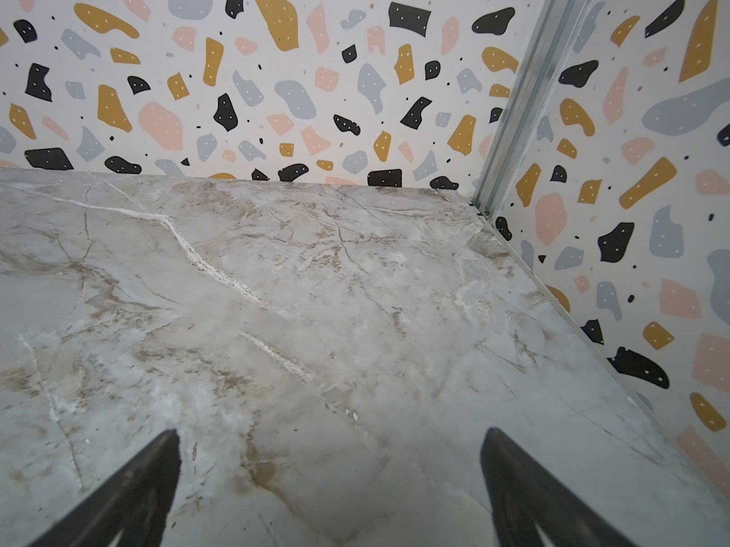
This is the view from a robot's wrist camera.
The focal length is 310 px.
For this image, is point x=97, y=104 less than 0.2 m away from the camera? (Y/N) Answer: N
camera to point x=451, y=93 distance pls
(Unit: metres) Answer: 0.439 m
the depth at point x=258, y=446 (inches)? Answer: 7.0 in
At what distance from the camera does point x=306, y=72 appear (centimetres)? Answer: 39.4 cm
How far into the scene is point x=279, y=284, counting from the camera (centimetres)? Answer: 28.3 cm
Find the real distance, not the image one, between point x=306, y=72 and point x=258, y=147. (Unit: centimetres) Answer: 11.6 cm
